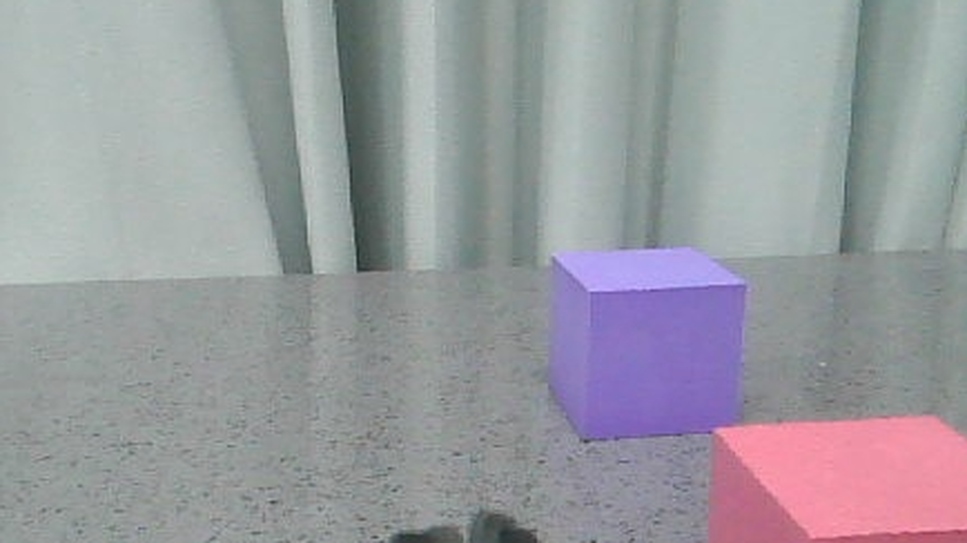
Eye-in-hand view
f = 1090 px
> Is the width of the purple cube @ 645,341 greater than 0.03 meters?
yep
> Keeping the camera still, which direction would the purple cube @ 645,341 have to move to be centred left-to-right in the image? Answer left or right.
left
